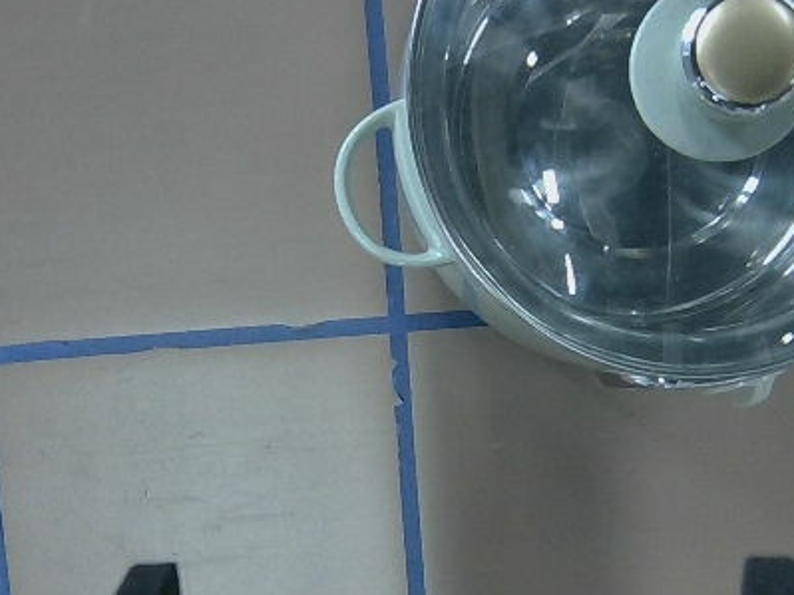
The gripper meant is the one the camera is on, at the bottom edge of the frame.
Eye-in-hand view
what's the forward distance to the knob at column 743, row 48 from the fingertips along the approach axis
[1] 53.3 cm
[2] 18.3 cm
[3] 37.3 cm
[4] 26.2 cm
[2] 18.3 cm
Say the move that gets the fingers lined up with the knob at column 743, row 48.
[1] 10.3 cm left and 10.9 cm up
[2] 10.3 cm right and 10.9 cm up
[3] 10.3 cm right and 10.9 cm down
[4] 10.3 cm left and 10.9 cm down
[2] 10.3 cm right and 10.9 cm up
